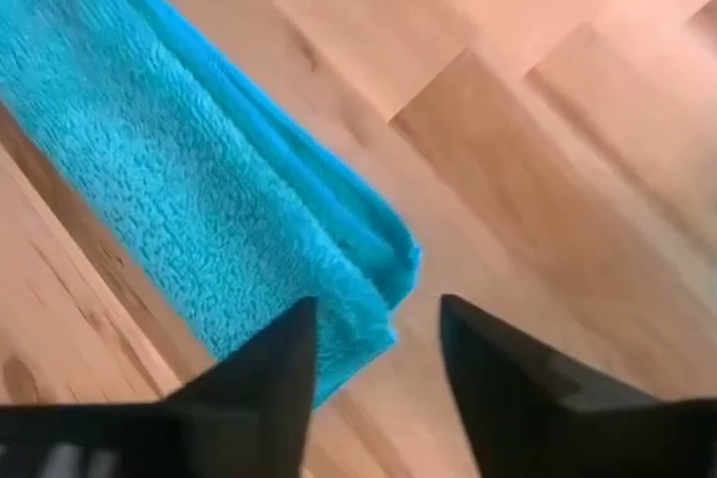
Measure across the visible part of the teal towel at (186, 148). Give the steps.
Physical size ≈ 8.5 cm
Endpoints: (102, 219), (258, 89)
Size in the image = √((258 − 102)² + (219 − 89)²) = 203 px
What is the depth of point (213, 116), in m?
0.166
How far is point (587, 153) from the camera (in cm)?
14.5
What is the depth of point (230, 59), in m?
0.169
